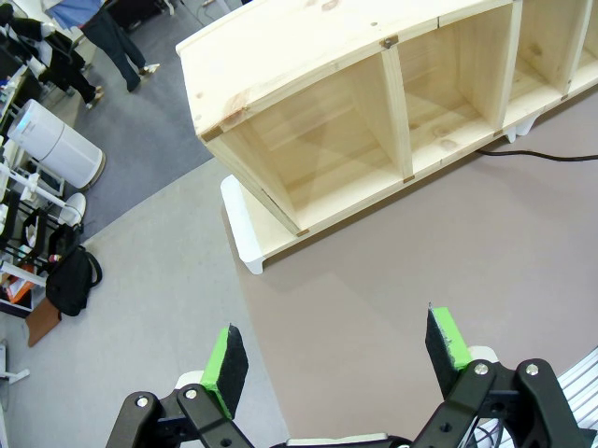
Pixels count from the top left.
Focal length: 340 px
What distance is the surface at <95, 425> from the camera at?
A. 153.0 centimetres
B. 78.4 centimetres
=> A.
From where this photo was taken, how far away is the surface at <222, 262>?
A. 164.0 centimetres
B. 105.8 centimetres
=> A.
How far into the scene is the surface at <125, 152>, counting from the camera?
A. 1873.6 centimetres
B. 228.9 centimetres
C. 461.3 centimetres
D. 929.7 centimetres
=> B.
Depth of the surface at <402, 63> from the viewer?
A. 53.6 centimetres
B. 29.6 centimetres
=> A.
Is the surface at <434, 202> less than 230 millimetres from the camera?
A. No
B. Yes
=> A.
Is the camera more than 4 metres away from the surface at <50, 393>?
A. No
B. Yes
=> A.
